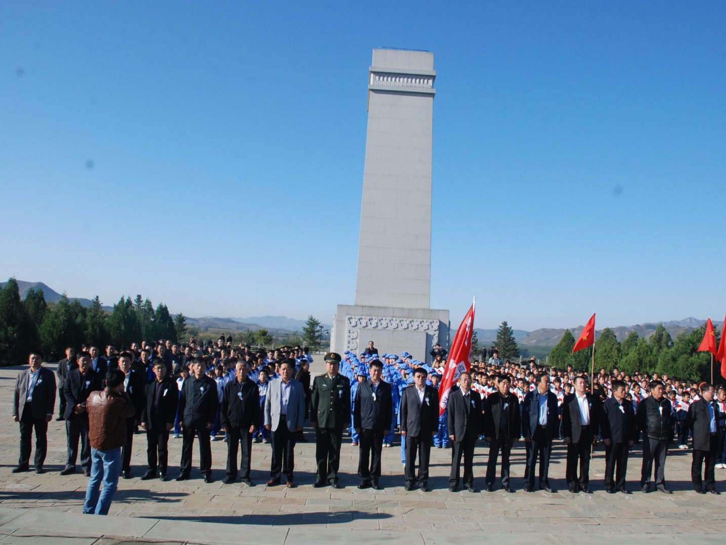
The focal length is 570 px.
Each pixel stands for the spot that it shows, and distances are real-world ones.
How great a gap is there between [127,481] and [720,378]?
21811 mm

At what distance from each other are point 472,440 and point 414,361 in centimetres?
650

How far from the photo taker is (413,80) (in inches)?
868

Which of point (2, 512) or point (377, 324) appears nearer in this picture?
point (2, 512)

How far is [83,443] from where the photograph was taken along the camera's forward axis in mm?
7573

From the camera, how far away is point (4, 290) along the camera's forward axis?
22.8 m

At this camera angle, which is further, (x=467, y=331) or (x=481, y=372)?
(x=481, y=372)

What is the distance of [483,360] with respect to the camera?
29925 mm

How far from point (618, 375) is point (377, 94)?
518 inches

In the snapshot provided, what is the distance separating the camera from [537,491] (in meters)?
7.36

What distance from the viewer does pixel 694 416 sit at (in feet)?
26.4

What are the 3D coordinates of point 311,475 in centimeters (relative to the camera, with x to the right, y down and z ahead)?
(-71, 278, 788)

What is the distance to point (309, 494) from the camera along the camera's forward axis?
680 centimetres

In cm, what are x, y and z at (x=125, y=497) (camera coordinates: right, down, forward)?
(-263, 249, 640)

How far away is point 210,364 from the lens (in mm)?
12740

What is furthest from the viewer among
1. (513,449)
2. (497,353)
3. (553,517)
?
(497,353)

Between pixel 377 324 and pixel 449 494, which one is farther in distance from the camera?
pixel 377 324

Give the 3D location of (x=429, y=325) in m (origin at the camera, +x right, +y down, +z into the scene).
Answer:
(2.36, 1.89, 20.29)

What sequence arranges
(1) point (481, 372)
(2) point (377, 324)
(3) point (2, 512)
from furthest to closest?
(2) point (377, 324)
(1) point (481, 372)
(3) point (2, 512)

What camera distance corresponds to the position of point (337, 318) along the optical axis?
20332mm

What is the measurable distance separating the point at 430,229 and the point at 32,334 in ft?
53.5

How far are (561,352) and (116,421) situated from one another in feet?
107

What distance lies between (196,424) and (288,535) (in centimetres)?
303
